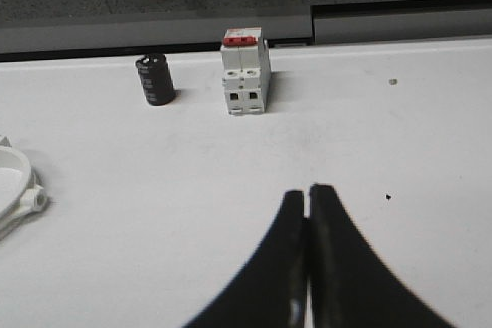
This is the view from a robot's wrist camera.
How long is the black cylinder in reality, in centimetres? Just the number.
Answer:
5.1
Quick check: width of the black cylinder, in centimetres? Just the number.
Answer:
2.7
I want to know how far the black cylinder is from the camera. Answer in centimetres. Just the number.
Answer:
48.5
